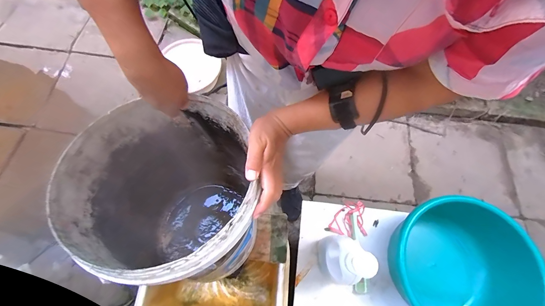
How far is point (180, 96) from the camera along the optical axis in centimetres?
35.7

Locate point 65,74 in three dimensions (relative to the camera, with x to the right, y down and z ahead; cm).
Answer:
(-119.6, -45.7, 142.1)

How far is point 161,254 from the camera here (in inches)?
25.32

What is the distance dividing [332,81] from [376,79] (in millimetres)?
64

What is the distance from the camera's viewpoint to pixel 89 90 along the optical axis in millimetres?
1364

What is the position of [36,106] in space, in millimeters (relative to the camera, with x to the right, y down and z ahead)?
(-1319, -260, 1368)

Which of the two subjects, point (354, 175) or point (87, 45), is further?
point (87, 45)

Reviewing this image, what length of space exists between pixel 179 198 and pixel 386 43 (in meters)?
0.642

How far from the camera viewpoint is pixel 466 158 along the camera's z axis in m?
1.283

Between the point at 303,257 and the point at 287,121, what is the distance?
51.3cm

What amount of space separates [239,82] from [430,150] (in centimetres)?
119.3

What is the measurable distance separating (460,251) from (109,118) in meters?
0.923

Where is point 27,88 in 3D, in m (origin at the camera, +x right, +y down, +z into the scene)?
(-1.355, -0.357, 1.357)

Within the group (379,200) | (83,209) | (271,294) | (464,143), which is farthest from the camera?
(464,143)

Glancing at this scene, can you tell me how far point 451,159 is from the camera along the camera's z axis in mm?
1282

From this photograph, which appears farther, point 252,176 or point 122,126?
point 122,126

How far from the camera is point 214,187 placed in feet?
2.359

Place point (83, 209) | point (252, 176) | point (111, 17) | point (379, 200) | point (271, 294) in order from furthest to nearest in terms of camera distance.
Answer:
point (379, 200), point (271, 294), point (83, 209), point (252, 176), point (111, 17)

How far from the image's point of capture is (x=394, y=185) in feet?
3.959

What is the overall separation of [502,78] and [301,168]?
575 mm

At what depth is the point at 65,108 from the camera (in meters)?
1.321

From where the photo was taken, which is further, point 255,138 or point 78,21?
point 78,21

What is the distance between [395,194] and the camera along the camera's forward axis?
1181 millimetres
